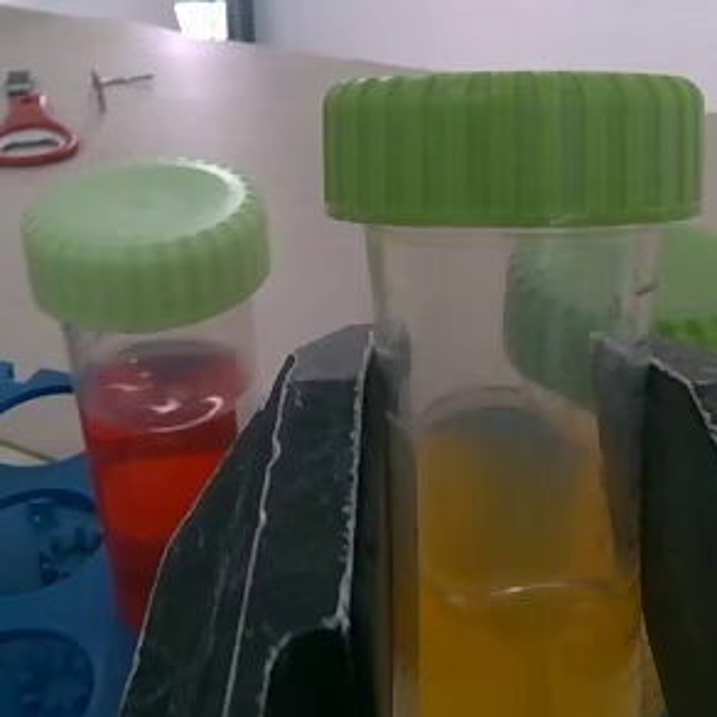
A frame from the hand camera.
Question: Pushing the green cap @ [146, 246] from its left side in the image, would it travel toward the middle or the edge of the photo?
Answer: the middle

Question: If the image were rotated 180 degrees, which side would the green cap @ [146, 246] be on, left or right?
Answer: right

